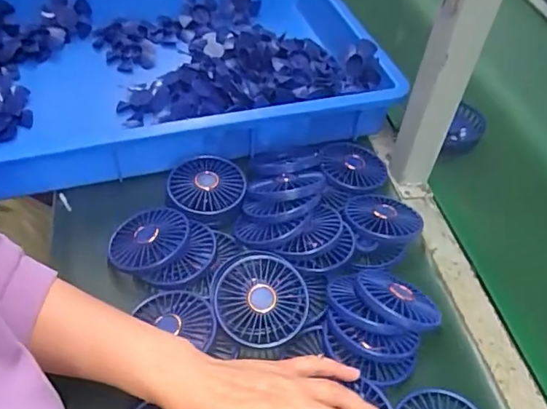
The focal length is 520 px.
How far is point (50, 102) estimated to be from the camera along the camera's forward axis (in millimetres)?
717

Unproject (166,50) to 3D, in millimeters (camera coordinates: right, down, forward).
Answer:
(-165, -237, 798)

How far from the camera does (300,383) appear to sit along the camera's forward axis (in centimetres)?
39.4

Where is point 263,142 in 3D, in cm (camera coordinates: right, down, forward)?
(-1.3, -7.7, 64.2)

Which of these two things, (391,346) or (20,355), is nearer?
(20,355)

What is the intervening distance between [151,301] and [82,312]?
0.311 feet

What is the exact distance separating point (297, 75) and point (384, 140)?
5.66 inches

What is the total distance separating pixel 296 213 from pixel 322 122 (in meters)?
0.162

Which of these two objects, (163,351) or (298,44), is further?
(298,44)

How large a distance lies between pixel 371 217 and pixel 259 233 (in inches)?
5.05

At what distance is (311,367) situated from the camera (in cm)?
41.4

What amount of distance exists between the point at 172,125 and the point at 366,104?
0.767 ft

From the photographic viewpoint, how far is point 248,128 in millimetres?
595

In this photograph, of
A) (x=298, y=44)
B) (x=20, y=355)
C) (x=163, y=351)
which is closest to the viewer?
(x=20, y=355)

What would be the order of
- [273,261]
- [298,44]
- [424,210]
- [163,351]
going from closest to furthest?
[163,351], [273,261], [424,210], [298,44]

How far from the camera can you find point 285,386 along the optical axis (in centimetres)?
38.6

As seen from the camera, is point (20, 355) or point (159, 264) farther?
point (159, 264)

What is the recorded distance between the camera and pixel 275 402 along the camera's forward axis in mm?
373

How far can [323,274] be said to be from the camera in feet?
1.736

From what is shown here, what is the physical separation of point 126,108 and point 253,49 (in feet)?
0.643

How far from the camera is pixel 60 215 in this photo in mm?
592

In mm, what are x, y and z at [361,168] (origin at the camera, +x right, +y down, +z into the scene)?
(109, -44, 640)

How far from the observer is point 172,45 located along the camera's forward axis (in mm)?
817
